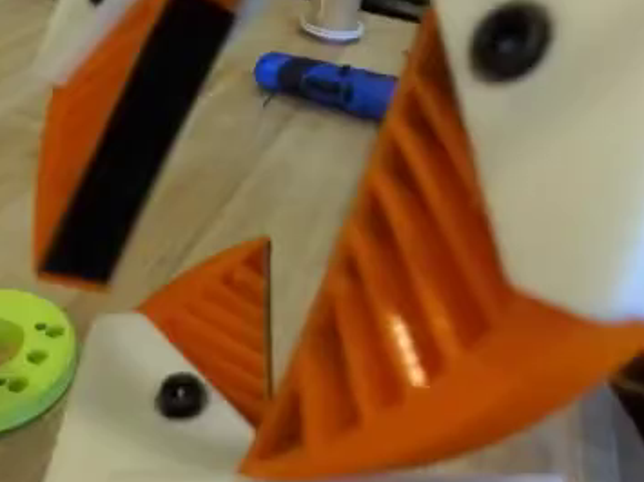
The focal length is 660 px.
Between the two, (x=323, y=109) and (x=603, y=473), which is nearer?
(x=603, y=473)

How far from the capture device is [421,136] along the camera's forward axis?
0.106m

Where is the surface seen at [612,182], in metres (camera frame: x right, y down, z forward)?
(0.033, -0.007, 0.078)

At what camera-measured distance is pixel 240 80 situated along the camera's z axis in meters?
0.685

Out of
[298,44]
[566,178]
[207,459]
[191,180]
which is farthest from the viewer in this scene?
[298,44]

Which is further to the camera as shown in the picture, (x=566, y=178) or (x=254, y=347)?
(x=254, y=347)

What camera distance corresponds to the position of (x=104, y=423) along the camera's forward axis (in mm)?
111

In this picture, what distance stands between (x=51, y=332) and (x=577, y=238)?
0.322 meters

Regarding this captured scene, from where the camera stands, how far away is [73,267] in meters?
0.173

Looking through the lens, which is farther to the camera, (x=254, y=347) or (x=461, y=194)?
(x=254, y=347)

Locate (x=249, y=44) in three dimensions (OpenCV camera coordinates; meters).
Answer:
(-0.086, -0.232, 0.773)

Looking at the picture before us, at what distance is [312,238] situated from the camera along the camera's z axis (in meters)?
0.482

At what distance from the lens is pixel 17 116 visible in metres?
0.554

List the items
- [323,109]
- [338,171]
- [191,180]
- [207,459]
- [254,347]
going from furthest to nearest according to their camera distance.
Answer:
1. [323,109]
2. [338,171]
3. [191,180]
4. [254,347]
5. [207,459]

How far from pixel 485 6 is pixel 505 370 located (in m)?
0.050

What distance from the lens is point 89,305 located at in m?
0.387

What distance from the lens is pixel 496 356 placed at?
93mm

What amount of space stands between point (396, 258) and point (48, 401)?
10.65 inches

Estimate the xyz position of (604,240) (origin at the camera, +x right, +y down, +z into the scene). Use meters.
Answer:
(0.032, 0.000, 0.078)

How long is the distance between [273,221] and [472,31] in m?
0.400

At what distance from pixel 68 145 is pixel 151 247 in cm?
27.5

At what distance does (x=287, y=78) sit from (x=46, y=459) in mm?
446

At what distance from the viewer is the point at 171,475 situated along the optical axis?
101 mm
